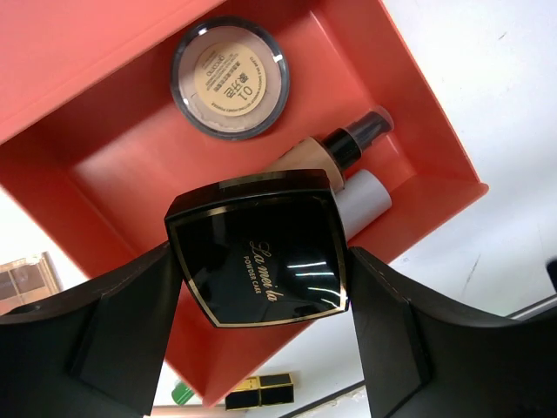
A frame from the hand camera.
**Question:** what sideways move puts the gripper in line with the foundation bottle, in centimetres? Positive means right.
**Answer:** 3.8

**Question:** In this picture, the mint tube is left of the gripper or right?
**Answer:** right

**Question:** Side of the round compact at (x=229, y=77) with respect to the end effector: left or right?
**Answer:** left

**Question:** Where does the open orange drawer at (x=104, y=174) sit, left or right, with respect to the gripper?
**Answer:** left

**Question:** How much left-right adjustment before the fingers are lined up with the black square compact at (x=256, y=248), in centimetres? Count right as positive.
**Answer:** -0.2

